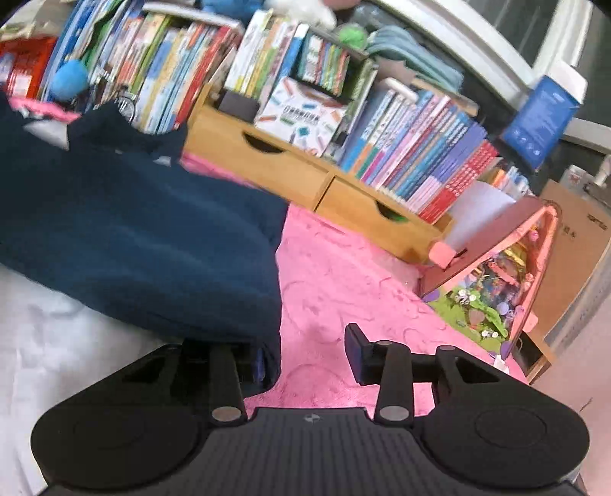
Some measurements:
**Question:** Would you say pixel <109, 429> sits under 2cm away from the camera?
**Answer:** no

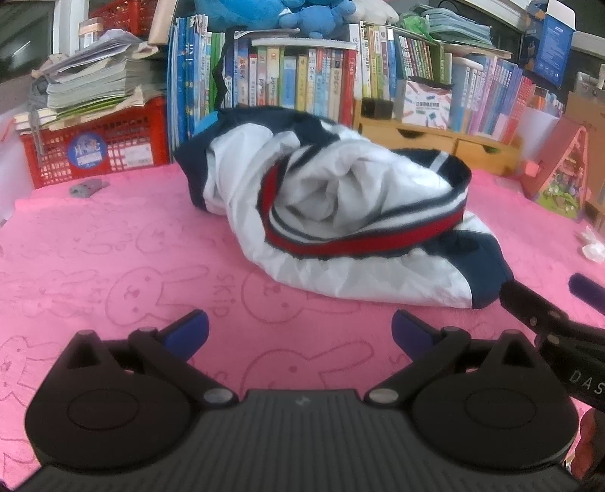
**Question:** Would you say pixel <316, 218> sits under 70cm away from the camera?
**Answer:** yes

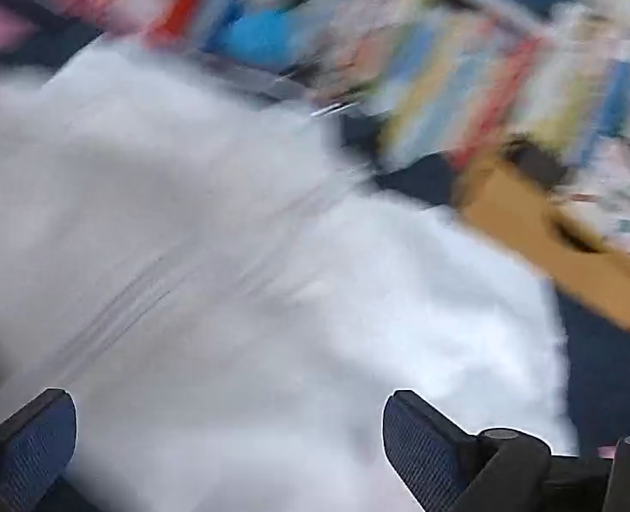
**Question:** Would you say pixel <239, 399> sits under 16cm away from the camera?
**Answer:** no

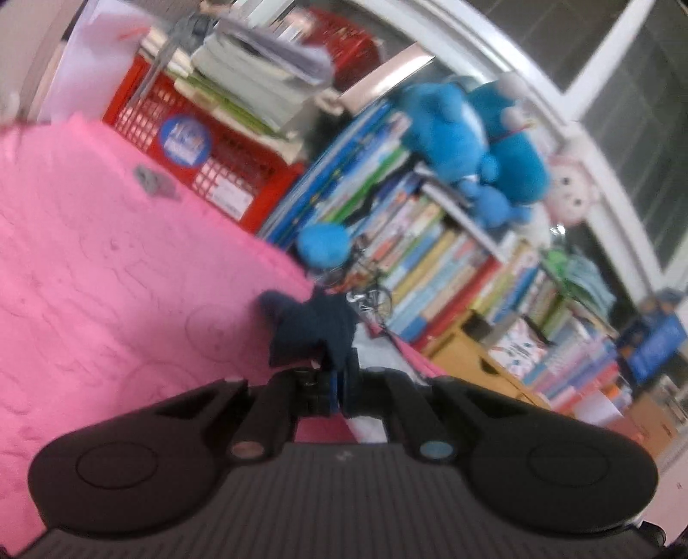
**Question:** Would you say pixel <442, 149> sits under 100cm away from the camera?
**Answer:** yes

